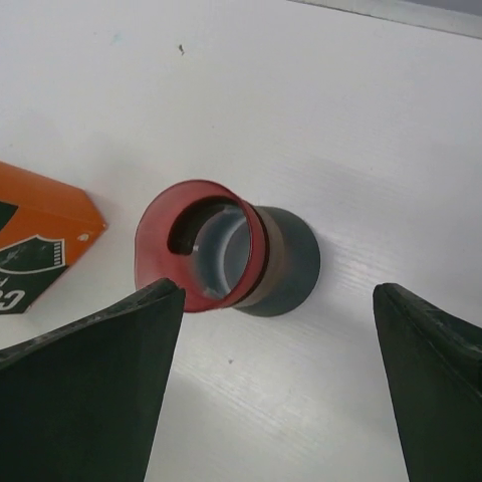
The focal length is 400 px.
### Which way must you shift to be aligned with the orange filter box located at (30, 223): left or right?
Left, judging by the image.

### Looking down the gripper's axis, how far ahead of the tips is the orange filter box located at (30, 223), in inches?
Around 5.2 inches to go.

